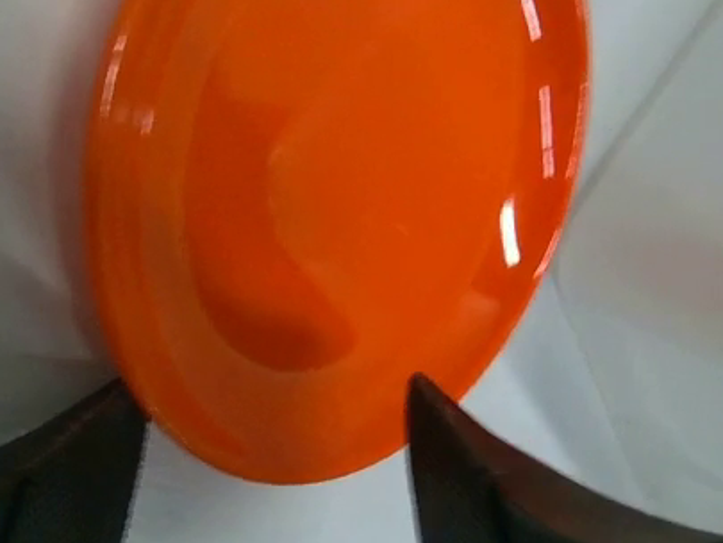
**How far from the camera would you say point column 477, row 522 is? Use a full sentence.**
The estimated depth of point column 477, row 522 from the camera is 8 centimeters.

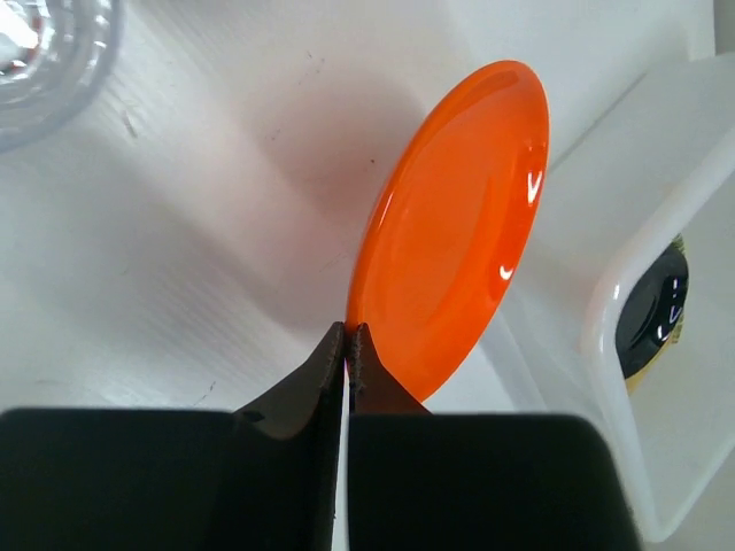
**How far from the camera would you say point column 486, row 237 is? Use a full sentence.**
The estimated depth of point column 486, row 237 from the camera is 23 centimeters.

